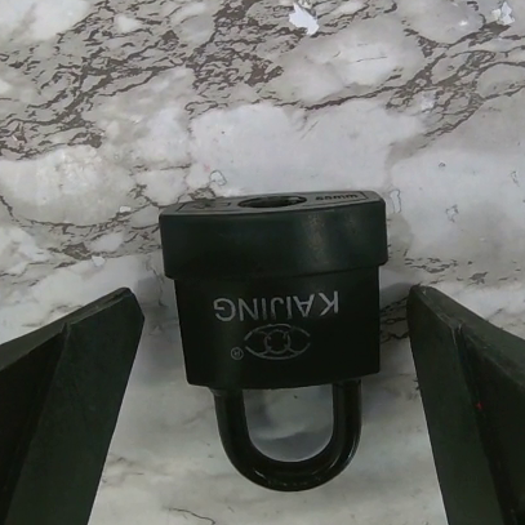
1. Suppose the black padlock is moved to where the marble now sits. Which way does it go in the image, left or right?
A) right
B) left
A
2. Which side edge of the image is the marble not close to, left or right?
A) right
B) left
B
